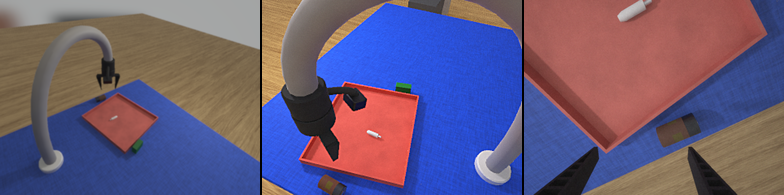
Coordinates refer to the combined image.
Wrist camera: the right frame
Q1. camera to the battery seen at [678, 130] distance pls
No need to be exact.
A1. 0.20 m

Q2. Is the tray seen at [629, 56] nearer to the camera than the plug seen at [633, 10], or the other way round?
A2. the plug

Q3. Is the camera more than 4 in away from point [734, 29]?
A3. yes

